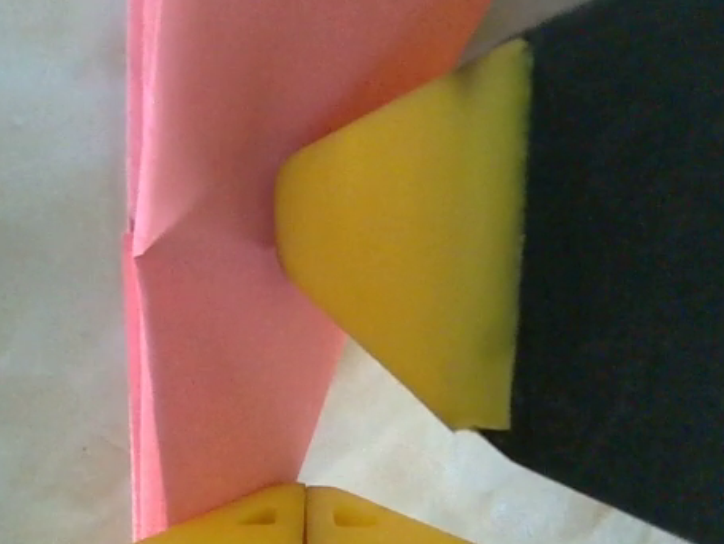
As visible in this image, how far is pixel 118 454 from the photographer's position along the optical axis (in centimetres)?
7.9

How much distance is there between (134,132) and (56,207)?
0.49 inches

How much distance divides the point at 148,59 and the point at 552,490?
13.2 cm

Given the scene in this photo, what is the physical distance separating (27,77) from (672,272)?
6.4cm

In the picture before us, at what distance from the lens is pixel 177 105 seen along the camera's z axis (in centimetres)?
7.3

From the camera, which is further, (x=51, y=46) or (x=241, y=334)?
(x=241, y=334)

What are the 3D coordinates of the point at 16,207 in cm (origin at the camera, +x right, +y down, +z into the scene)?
(-3.8, -0.7, 6.5)

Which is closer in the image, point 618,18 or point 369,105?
point 618,18

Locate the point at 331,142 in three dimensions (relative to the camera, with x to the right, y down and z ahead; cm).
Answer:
(-0.3, -1.4, 6.8)

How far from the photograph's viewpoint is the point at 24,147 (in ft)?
0.211

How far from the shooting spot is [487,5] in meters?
0.102

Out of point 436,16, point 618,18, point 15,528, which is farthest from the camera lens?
point 436,16

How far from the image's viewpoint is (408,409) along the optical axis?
4.45 inches

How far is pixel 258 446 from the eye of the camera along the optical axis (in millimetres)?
90

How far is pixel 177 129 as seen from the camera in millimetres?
73

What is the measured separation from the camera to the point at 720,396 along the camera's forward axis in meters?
0.050

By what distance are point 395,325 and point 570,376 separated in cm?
1.7

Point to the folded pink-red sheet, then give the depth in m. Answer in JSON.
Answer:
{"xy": [263, 61], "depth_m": 0.078}
